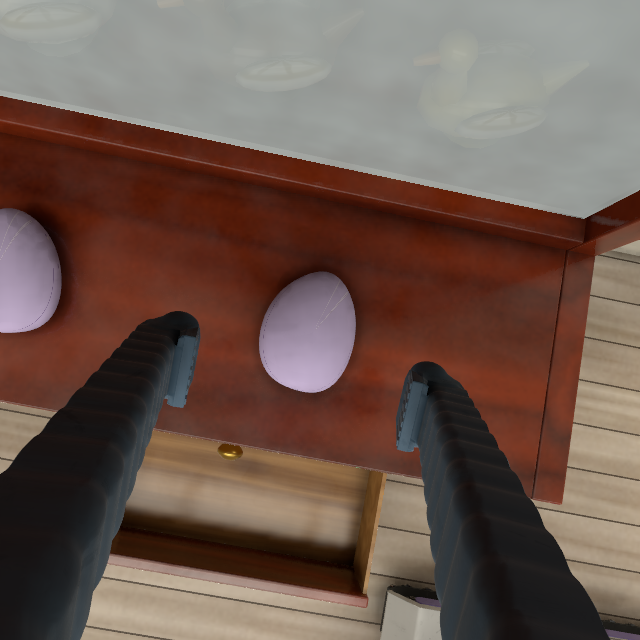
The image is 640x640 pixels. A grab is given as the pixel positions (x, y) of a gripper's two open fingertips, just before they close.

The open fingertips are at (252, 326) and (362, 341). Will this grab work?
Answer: Yes

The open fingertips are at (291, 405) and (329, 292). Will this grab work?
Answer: No

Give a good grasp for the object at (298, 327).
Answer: [[248, 321], [366, 340]]

